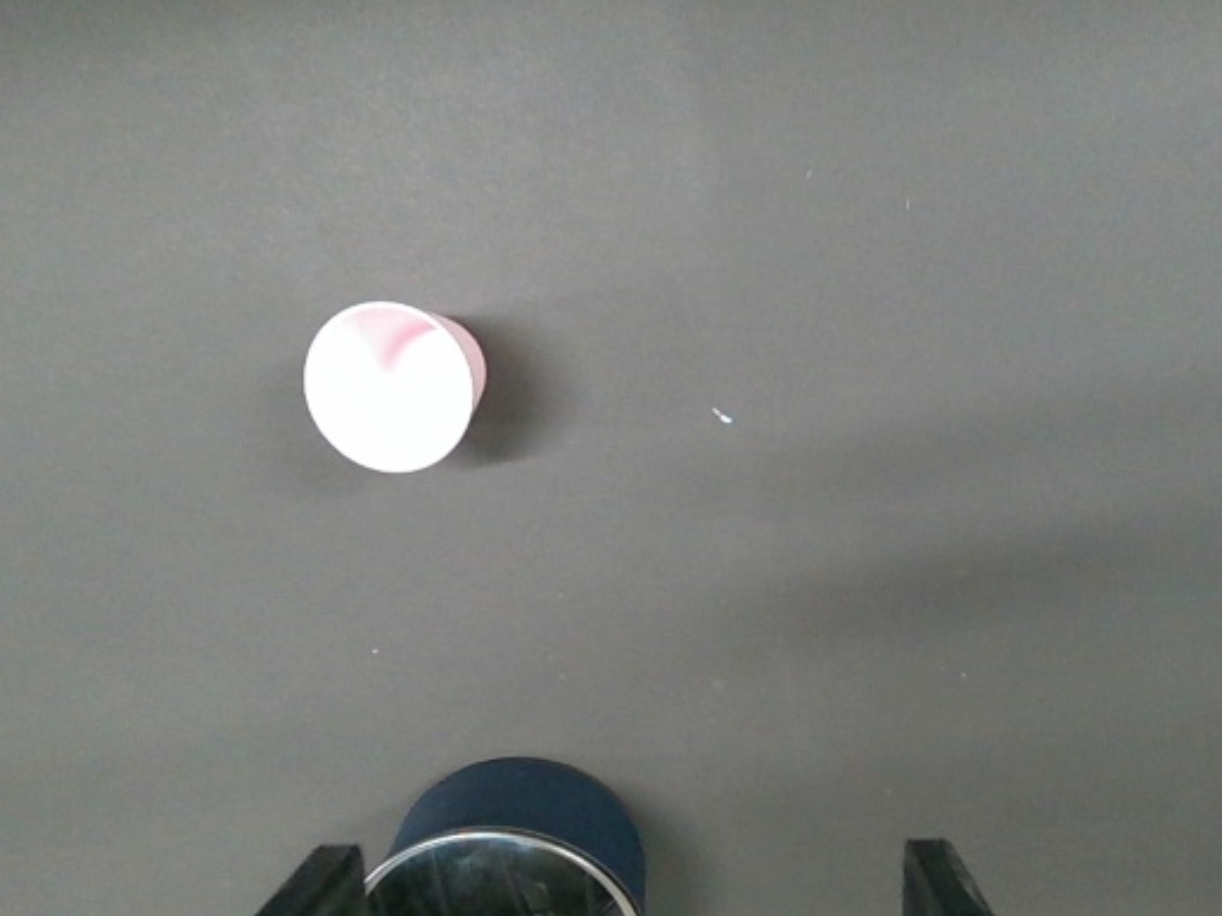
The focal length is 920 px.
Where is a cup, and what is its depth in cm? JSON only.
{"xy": [392, 383], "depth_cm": 42.4}
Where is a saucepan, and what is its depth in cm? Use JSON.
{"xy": [516, 914], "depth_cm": 52.6}
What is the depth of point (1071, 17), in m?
0.45
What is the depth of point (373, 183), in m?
0.46
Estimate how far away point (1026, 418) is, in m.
0.51
